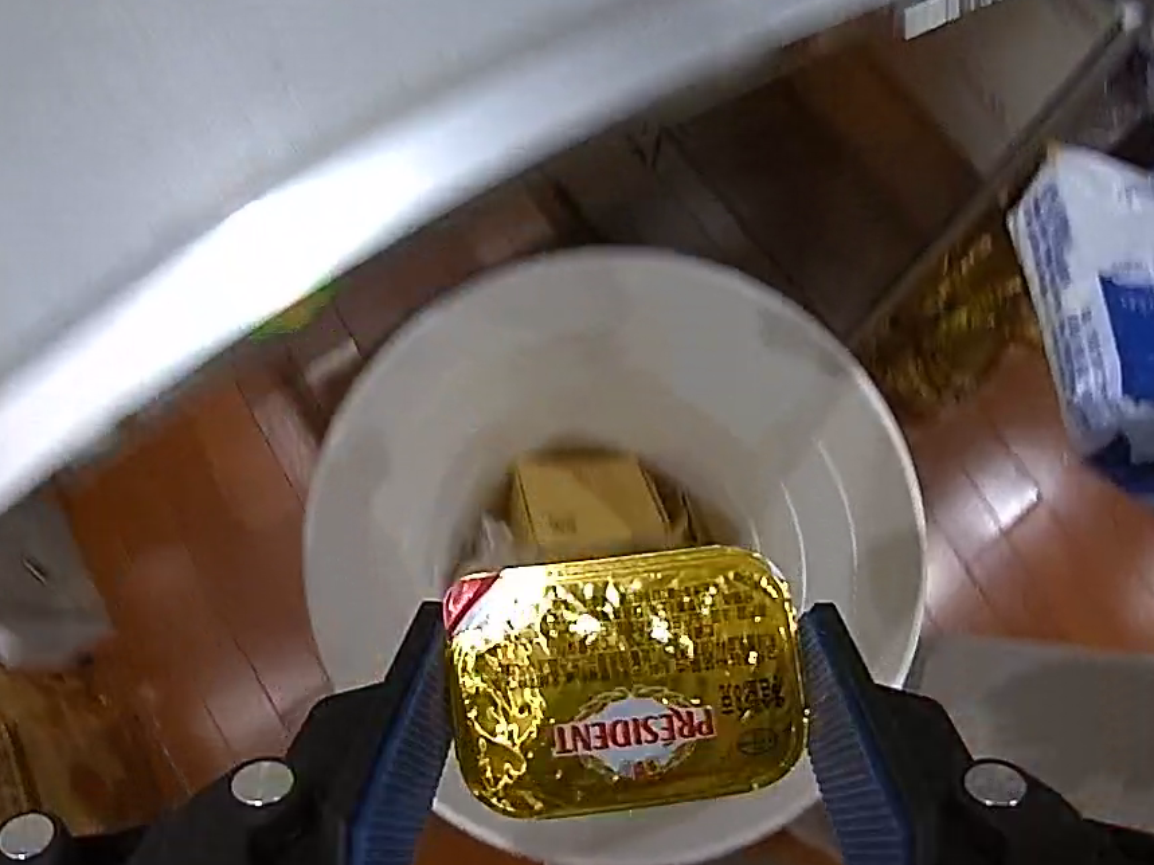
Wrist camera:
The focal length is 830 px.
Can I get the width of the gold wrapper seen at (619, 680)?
roughly 0.045 m

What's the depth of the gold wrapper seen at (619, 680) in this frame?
It's about 0.102 m away.

